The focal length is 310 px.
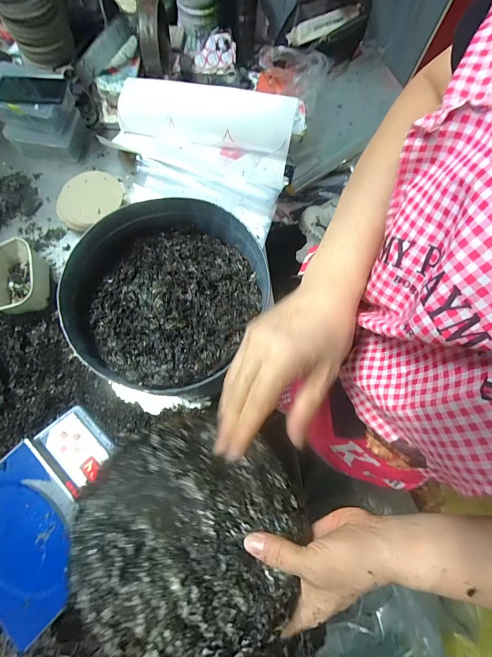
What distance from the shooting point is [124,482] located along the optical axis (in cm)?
31.2

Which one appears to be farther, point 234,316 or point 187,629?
point 234,316

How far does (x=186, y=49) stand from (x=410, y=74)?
904 mm

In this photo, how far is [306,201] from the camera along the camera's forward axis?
1203 millimetres

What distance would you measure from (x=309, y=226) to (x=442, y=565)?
0.927m

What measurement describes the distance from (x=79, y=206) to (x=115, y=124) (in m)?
0.314

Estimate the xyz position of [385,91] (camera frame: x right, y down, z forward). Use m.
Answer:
(0.509, -0.871, 1.161)

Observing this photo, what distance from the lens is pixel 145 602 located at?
0.797 ft

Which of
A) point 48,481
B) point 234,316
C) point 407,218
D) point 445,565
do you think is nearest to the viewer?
point 407,218

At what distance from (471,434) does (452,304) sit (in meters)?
0.079

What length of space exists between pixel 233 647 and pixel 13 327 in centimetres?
75.9

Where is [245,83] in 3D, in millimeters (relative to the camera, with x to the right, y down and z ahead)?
(-3, -906, 1160)

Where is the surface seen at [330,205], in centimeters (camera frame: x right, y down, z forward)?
(27.5, -40.3, 103.4)

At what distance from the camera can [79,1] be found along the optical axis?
0.875 m

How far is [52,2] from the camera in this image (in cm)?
79.9

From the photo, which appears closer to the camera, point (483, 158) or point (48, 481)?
point (483, 158)

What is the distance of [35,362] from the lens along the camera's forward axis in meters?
0.705

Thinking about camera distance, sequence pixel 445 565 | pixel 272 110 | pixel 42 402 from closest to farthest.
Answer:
1. pixel 445 565
2. pixel 42 402
3. pixel 272 110

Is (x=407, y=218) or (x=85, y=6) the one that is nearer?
(x=407, y=218)

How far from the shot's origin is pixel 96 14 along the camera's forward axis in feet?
3.013

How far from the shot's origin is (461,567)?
257mm

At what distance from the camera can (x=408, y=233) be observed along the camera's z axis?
22.7cm

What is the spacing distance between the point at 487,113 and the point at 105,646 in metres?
0.424
